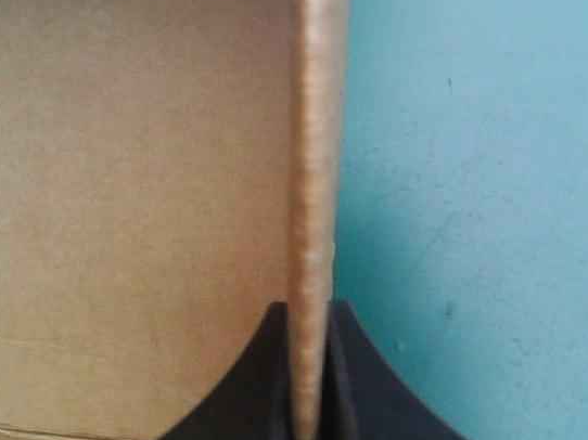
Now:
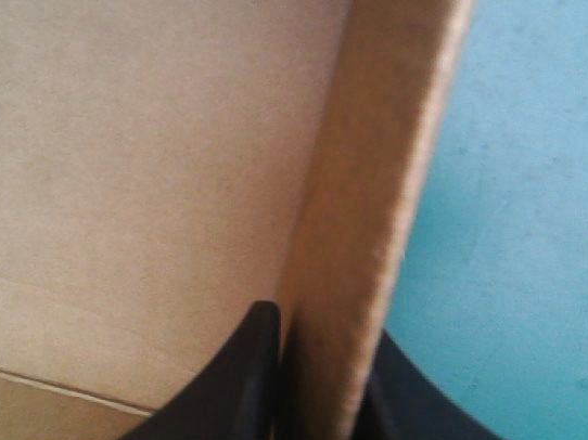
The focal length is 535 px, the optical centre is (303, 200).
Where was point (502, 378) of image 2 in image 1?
hidden
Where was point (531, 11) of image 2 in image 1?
[353, 158]
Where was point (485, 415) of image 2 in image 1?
hidden
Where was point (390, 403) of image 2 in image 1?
on the gripper
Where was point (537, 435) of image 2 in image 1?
hidden
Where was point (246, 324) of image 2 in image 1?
on the gripper
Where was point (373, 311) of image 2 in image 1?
moved
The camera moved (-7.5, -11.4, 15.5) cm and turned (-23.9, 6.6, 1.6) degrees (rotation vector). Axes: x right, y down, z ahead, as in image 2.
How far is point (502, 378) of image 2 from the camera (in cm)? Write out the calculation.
In image 1: hidden, so can't triangulate
Depth by eye ≈ 18.2 cm
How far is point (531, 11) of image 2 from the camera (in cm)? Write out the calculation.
In image 1: (353, 158)
Lens distortion: small
With the camera's turn undone = (353, 158) rotated by (23.9, -6.6, -1.6) degrees = (288, -89)
Disparity in x = 288 - 531 = -243 px
Pixels from centre = 288 - 303 = -15 px
Depth = (focal length * move right - pixels from centre * move ahead) / disparity = (535 * (-7.5) - (-15) * 15.5) / (-243) = (-4012.5 - (-232.5)) / (-243) = -3780 / (-243) = 15.6 cm
